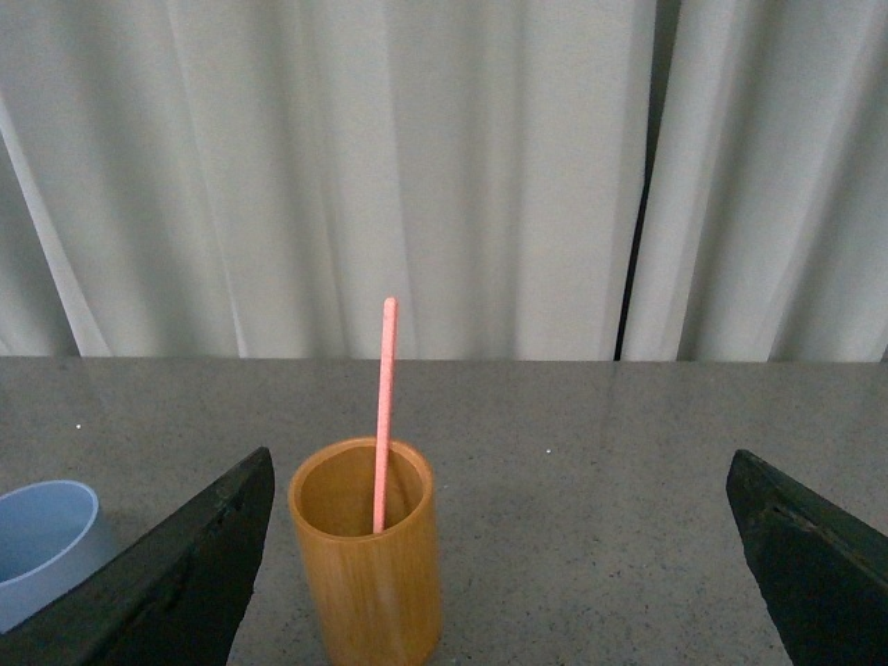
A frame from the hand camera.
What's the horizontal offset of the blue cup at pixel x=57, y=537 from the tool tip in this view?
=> Left: 25.8 cm
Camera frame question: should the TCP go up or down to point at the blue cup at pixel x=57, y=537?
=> Down
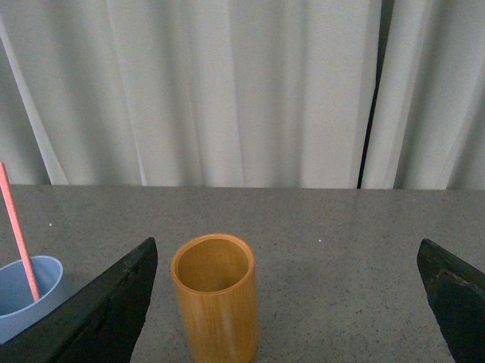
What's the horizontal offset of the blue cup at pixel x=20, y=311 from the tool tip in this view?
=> Left: 22.0 cm
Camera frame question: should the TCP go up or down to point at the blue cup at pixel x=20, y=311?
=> Down
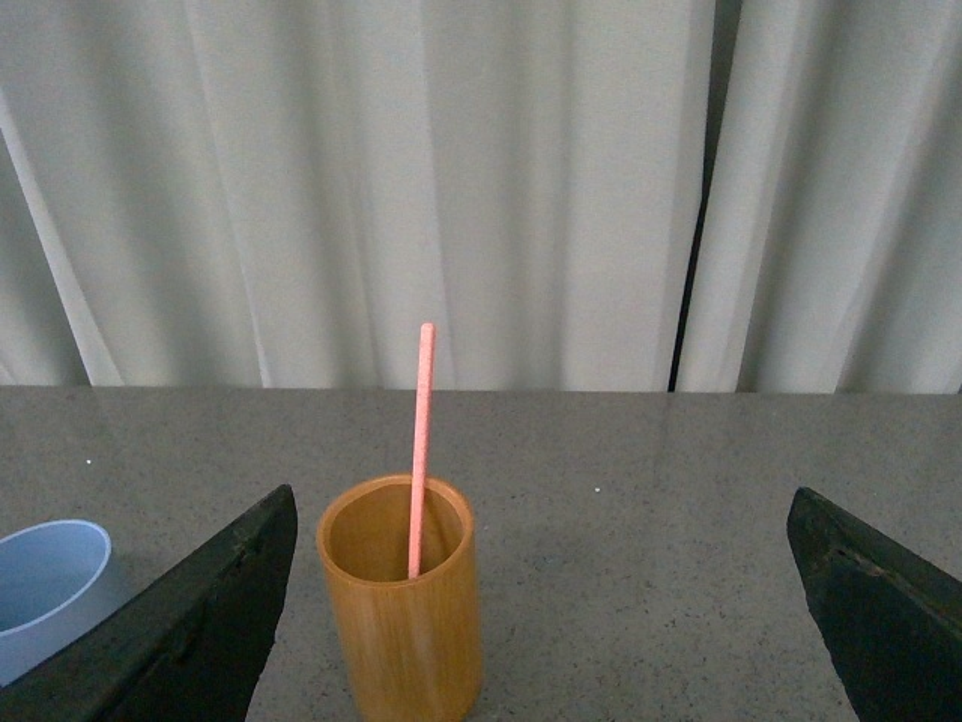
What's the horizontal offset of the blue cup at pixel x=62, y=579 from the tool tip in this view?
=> Left: 25.8 cm
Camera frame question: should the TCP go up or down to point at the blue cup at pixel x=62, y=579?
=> Down
